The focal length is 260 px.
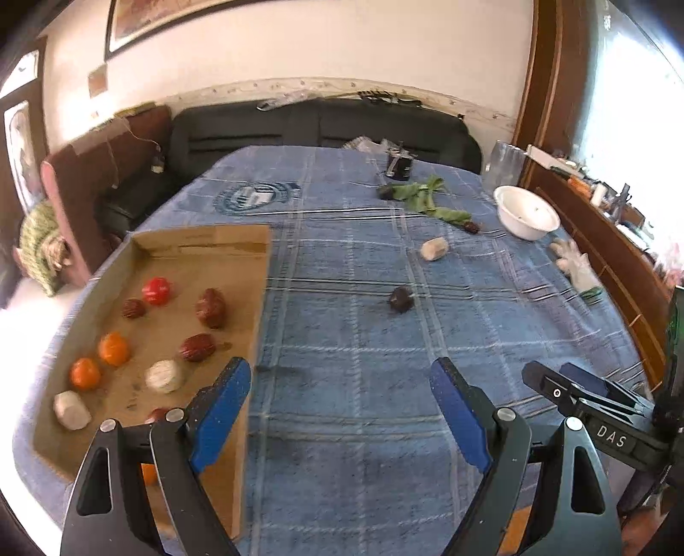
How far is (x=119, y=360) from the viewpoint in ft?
0.545

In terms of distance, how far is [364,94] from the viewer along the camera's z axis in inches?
45.75

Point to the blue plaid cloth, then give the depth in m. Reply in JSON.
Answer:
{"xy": [364, 342], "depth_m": 0.236}

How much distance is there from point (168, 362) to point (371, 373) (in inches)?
6.65

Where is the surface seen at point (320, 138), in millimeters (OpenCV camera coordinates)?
(-105, -764, 1186)

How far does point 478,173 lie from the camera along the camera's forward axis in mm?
1233

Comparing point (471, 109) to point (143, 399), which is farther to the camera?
point (471, 109)

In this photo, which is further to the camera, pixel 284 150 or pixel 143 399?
pixel 284 150

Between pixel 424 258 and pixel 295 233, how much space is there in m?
0.175

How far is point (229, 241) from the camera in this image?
0.293 meters

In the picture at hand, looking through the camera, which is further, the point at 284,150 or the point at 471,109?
the point at 471,109

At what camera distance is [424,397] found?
199mm

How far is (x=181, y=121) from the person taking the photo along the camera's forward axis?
1152 millimetres

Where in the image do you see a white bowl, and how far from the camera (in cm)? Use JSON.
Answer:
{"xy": [527, 216], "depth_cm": 44.2}

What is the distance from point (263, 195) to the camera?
1.409ft

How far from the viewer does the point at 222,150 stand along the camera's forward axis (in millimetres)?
1232

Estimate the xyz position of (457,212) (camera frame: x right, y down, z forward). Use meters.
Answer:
(0.203, -0.131, 0.412)

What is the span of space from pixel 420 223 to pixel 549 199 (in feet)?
2.962

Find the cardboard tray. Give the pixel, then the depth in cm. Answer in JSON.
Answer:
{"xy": [200, 243], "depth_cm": 29.0}

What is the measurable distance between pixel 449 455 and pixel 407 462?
0.035 metres
